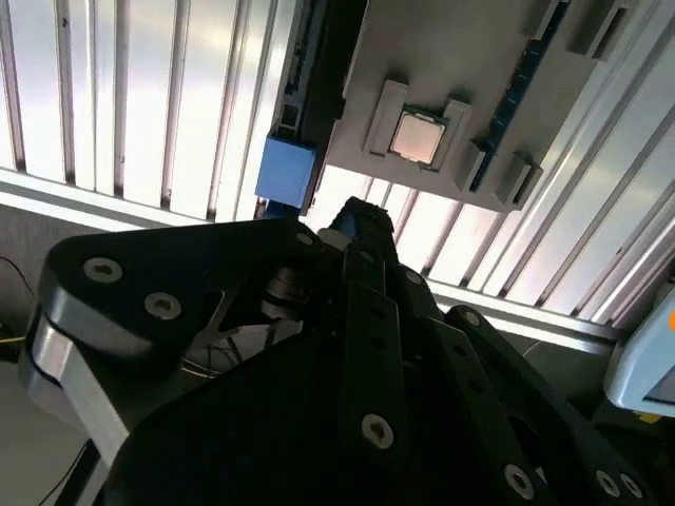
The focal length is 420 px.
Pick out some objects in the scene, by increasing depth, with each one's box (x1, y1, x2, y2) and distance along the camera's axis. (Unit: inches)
1. blue plastic block: [255, 138, 315, 208], 6.7 in
2. square computer chip: [390, 112, 445, 164], 12.0 in

